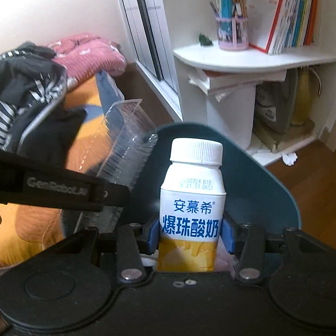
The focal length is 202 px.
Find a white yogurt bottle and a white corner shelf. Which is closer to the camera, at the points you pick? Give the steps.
White yogurt bottle: at (193, 196), depth ≈ 11.5 cm
White corner shelf: at (255, 59), depth ≈ 45.8 cm
Compare the depths: 11.5 < 45.8
Answer: white yogurt bottle
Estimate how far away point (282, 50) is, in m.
0.492
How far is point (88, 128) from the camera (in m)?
0.387
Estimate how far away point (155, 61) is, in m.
1.010
